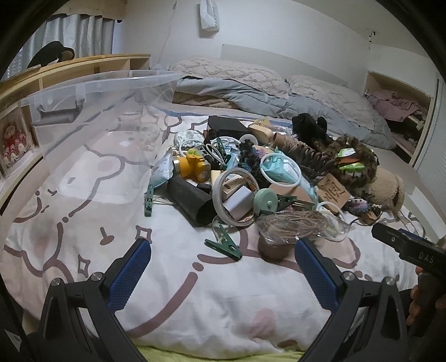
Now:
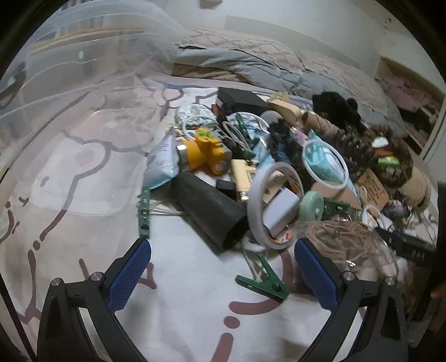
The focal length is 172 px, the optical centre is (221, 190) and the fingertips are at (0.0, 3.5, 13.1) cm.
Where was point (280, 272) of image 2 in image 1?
[238, 241]
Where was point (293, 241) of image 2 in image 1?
[250, 223]
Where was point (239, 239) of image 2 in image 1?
[211, 220]
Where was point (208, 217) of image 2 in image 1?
[189, 202]
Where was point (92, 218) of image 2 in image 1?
[111, 205]
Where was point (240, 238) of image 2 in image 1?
[211, 220]
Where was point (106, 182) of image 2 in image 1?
[122, 183]
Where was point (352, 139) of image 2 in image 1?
[309, 150]
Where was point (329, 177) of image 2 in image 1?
[283, 179]
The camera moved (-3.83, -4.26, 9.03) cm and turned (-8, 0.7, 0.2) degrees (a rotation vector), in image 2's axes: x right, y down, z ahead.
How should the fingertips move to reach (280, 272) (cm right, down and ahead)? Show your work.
Same point in image 1: (238, 241)
Lens distortion: too large to triangulate
Estimated depth ≈ 14.8 cm
Right of the camera ≈ 5.8 cm
Down from the camera ≈ 8.1 cm
Offset = (right, down, depth) - fingertips = (5.8, 8.1, 14.8) - (0.0, 3.5, 13.1) = (5.8, 4.6, 1.7) cm
Would closing now pinch that exact spot? no
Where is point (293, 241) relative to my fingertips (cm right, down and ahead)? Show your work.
Same point in image 1: (250, 223)
Lens distortion: too large to triangulate
Estimated depth ≈ 17.2 cm
Right of the camera ≈ 8.0 cm
Down from the camera ≈ 5.7 cm
Offset = (right, down, depth) - fingertips = (8.0, 5.7, 17.2) - (0.0, 3.5, 13.1) = (8.0, 2.2, 4.1) cm
Would closing now pinch that exact spot? no
